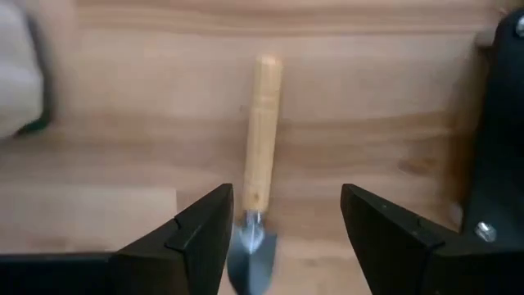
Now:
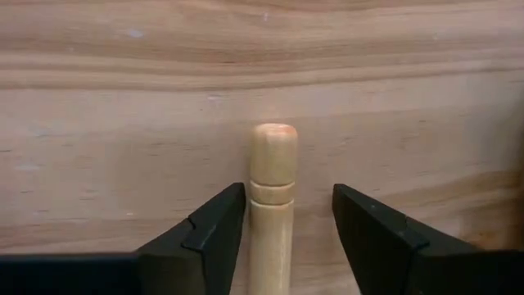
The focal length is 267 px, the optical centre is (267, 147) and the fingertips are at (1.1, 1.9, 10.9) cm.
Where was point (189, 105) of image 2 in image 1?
[218, 45]
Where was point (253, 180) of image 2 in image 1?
[253, 92]
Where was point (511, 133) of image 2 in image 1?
[451, 84]
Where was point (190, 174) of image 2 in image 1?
[215, 90]
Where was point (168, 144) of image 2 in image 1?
[203, 70]
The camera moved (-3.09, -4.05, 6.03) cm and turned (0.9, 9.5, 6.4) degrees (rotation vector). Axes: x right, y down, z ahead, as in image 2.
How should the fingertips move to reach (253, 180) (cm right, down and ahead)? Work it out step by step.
Same point in image 1: (253, 92)
Lens distortion: small
Corrected for the turn = (253, 92) rotated by (-0.9, -9.5, -6.4) degrees = (202, 100)
Shift in y = 100 − 180 = -80 px
Pixels from centre = 100 − 147 = -47 px
Depth = (focal length × move down − pixels from centre × move ahead) / shift = (267 × (-4.05) − (-47) × 6.03) / (-80) = (-1081.35 − (-283.41)) / (-80) = -797.94 / (-80) = 10.0 cm
Right of the camera = (x − centre x) × depth / focal length = (253 − 267) × 10.0 / 267 = -0.5 cm
Down from the camera = (y − centre y) × depth / focal length = (180 − 147) × 10.0 / 267 = 1.2 cm
Offset = (right, down, depth) − fingertips = (-0.5, 1.2, 10.0) − (1.1, 1.9, 10.9) = (-1.6, -0.7, -0.9) cm
Between the fingers? yes
